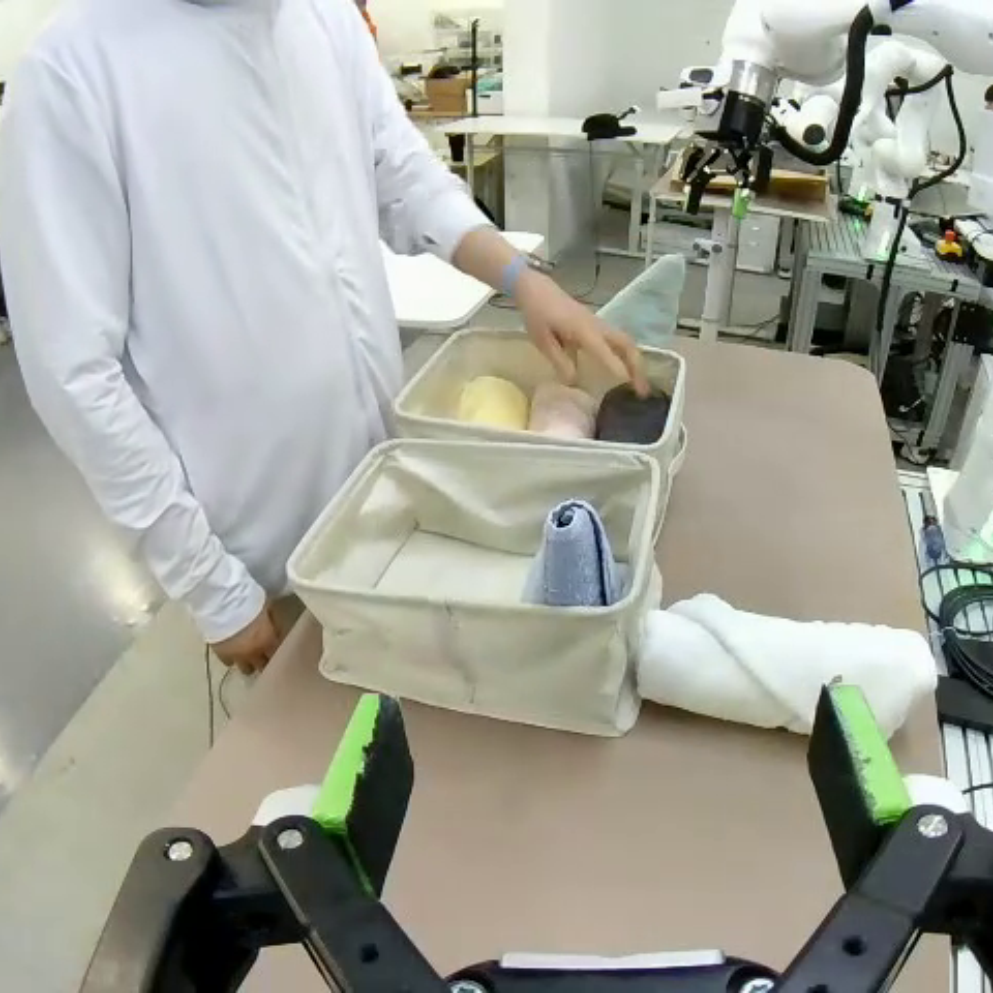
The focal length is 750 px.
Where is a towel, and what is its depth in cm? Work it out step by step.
Location: (714, 660)
Endpoints: (777, 727), (796, 621)
Span in the image = √((796 − 777)² + (727 − 621)²) = 108 px
Actual span ≈ 8.7 cm
Depth = focal length × actual span ÷ span in the image = 750 × 8.7 ÷ 108 = 60.4 cm
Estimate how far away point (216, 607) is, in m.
0.699
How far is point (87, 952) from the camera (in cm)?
105.3
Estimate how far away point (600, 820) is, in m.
0.524
